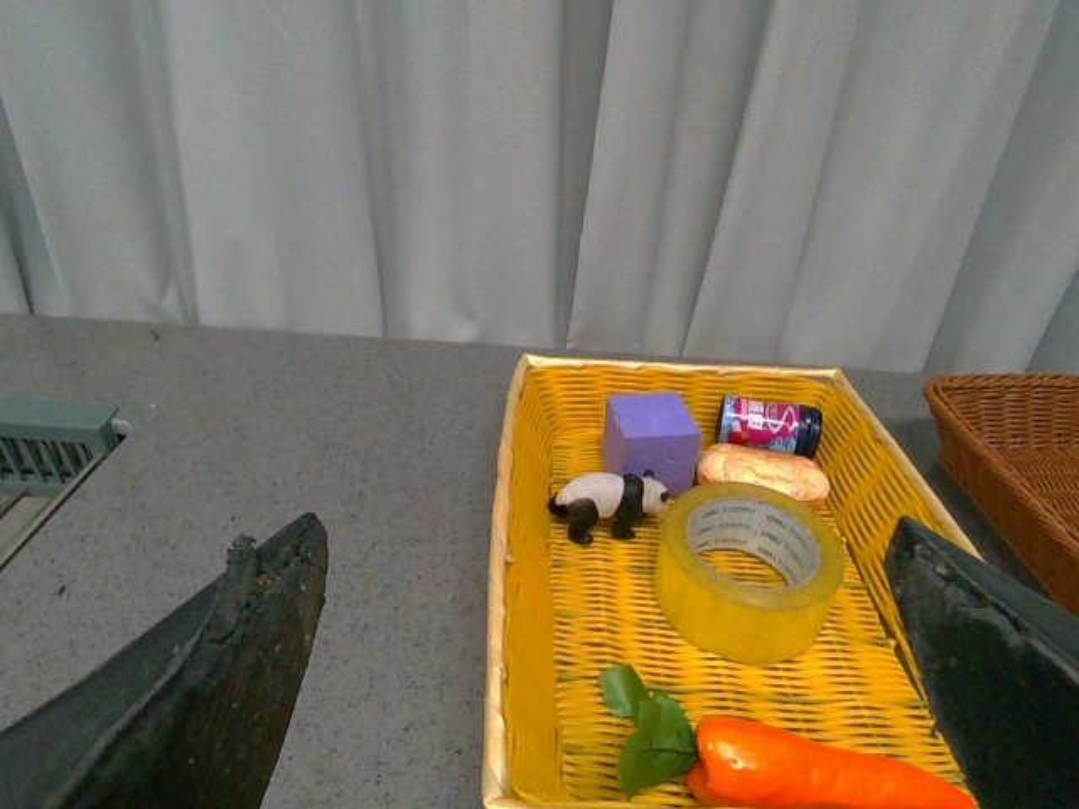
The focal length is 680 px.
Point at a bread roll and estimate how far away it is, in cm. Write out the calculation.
Position in the image: (793, 476)
Edges: (698, 459), (829, 485)
Size in pixels = sqrt((829 - 698)**2 + (485 - 459)**2) = 134 px
Real size ~ 9.6 cm
Distance = focal length * real size / size in pixels = 680 * 9.6 / 134 = 48.7 cm
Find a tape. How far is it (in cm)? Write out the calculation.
Position in the image: (744, 622)
Edges: (661, 540), (830, 605)
Size in pixels = sqrt((830 - 661)**2 + (605 - 540)**2) = 181 px
Real size ~ 10.1 cm
Distance = focal length * real size / size in pixels = 680 * 10.1 / 181 = 37.9 cm
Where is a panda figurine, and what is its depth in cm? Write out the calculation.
Position in the image: (597, 496)
Edges: (554, 512), (666, 499)
Size in pixels = sqrt((666 - 554)**2 + (512 - 499)**2) = 113 px
Real size ~ 8.2 cm
Distance = focal length * real size / size in pixels = 680 * 8.2 / 113 = 49.3 cm
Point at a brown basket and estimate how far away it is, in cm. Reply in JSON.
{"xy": [1005, 425], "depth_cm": 60.2}
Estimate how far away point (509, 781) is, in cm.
26.9
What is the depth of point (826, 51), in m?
0.556
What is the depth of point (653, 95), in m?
0.574
